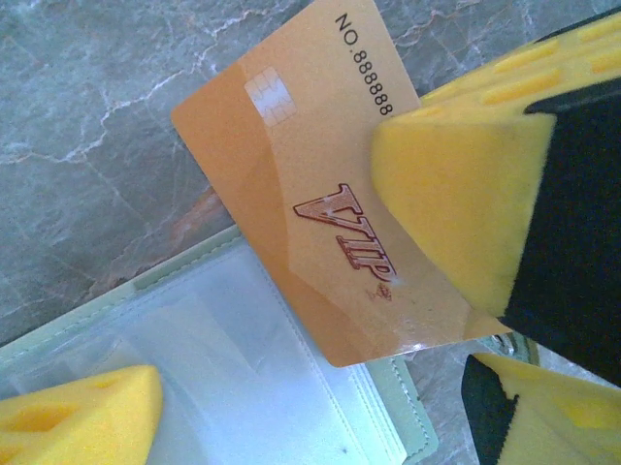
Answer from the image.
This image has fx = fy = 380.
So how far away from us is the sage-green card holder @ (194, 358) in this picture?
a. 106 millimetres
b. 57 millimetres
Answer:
a.
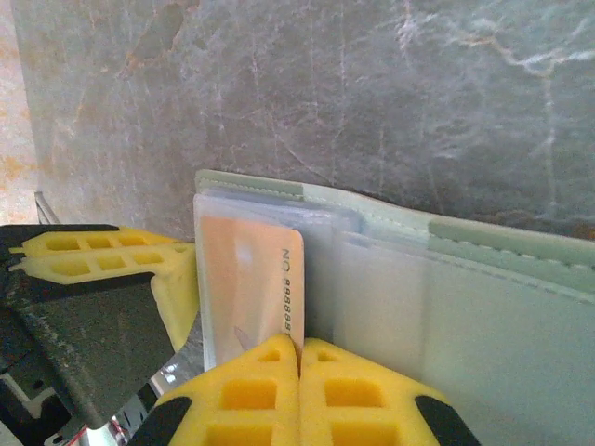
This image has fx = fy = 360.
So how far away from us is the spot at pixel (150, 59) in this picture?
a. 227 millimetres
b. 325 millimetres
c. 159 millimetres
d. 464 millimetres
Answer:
c.
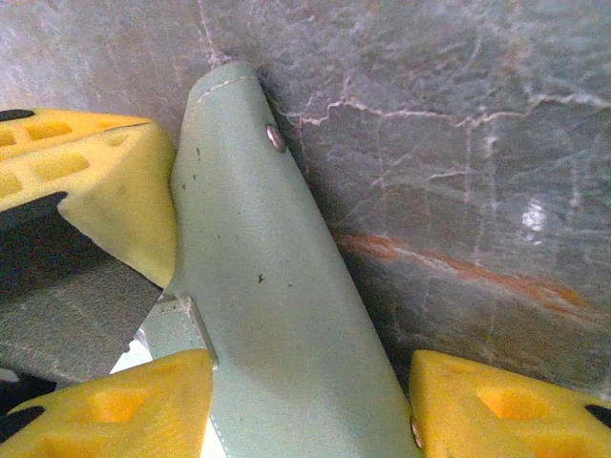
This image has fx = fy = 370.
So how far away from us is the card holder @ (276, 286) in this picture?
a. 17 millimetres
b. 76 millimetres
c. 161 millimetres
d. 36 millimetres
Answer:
b.
